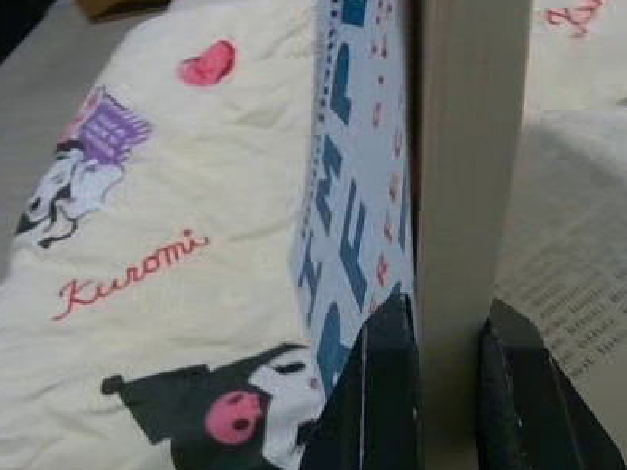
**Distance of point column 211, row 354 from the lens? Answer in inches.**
I'd say 19.4 in.

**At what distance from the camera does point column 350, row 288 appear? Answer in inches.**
Close to 6.6 in.

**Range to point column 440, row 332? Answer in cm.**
I'd estimate 8.9 cm.

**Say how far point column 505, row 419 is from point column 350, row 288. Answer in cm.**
The distance is about 9.3 cm.

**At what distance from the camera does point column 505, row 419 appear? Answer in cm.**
That's 7.7 cm.

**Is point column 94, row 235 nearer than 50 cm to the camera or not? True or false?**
false

